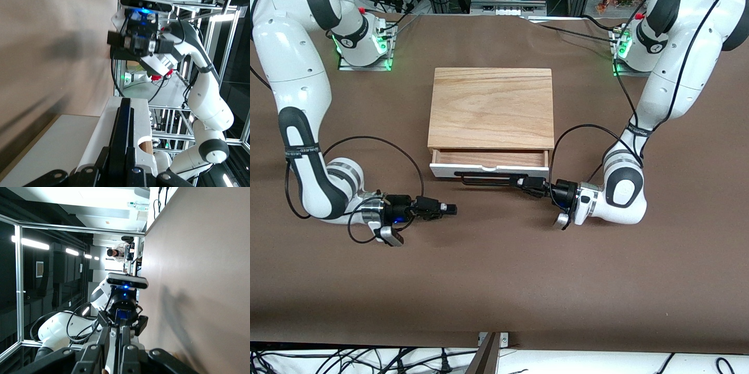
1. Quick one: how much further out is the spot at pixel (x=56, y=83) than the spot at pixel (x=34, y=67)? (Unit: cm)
8.9 cm
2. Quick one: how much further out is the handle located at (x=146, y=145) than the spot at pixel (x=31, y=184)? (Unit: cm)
10.4 cm
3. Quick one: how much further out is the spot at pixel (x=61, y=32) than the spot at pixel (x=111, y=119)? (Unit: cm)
16.0 cm
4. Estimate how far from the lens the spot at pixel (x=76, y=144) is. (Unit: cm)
30.7 cm
